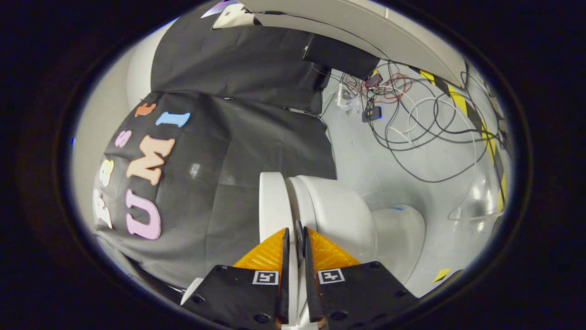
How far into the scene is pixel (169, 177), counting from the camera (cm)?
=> 57.1 centimeters
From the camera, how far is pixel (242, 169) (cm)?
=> 75.2 centimeters
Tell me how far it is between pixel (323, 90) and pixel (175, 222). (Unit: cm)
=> 142.7 centimeters
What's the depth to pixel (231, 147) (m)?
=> 0.800 meters
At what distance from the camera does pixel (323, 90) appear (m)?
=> 1.053 meters
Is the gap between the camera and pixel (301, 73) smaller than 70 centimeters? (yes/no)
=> no
